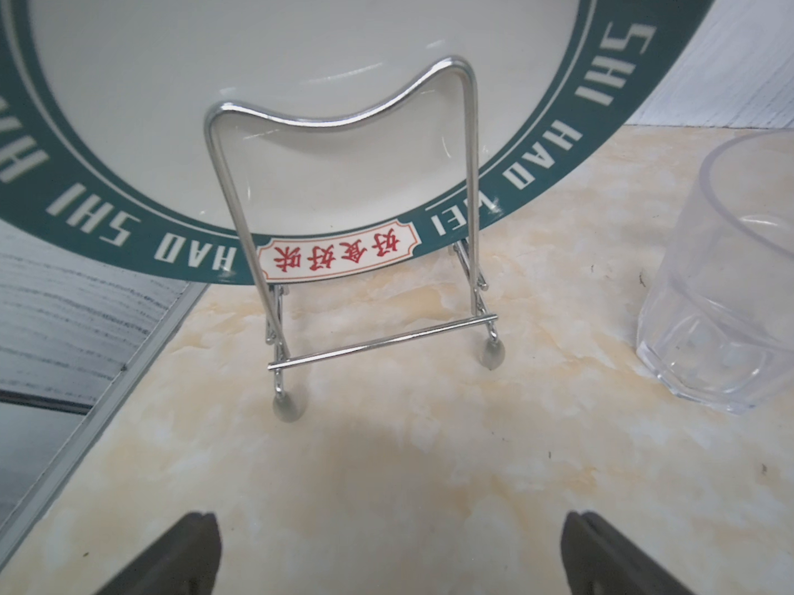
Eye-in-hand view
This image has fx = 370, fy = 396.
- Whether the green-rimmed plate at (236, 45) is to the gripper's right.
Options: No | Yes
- No
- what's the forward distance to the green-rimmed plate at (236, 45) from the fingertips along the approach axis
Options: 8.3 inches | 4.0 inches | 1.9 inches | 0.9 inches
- 1.9 inches
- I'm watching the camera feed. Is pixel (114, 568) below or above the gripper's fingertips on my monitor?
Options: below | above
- below
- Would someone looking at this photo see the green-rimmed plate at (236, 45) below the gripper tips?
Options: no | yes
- no
